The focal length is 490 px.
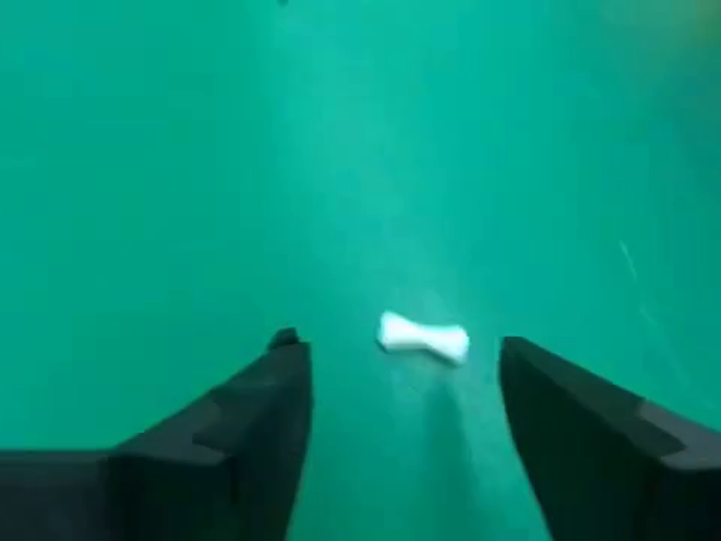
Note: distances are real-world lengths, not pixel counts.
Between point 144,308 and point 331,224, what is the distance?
5.7 cm

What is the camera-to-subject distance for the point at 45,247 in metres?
0.140

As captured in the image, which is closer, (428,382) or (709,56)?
(428,382)

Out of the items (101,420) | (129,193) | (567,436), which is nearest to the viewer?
(567,436)

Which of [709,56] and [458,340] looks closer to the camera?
[458,340]

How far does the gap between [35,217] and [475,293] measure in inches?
5.18

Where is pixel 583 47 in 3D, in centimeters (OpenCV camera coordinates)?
(8.2, -8.2, 17.8)

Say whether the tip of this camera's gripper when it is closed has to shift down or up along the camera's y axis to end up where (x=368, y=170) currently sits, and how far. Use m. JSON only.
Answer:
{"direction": "up", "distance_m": 0.051}

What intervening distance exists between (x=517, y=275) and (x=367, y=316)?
0.149 feet

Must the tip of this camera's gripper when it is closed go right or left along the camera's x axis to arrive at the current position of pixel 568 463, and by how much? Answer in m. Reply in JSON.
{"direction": "right", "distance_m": 0.023}

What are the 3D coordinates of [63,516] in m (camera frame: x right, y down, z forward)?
(-0.022, 0.018, 0.036)

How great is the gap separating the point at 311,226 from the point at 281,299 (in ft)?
0.080

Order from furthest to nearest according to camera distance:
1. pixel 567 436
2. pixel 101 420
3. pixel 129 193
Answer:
1. pixel 129 193
2. pixel 101 420
3. pixel 567 436

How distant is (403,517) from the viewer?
0.375 feet

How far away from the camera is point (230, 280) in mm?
138

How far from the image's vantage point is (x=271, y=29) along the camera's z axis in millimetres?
177

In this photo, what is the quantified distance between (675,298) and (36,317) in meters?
0.180

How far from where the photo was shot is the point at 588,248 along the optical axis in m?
0.145

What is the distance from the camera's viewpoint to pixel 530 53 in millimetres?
175

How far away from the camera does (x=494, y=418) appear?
0.407 feet

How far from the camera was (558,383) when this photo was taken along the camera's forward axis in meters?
0.082

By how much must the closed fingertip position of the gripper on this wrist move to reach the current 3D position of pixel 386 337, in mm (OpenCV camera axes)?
(-5, -1, 21)

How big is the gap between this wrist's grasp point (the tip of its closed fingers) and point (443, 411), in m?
0.025

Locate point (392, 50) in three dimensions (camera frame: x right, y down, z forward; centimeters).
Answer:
(1.2, -7.9, 17.4)

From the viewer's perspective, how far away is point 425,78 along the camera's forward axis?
16.9 centimetres

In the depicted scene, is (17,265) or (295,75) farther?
(295,75)

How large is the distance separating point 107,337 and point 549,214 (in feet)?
0.433
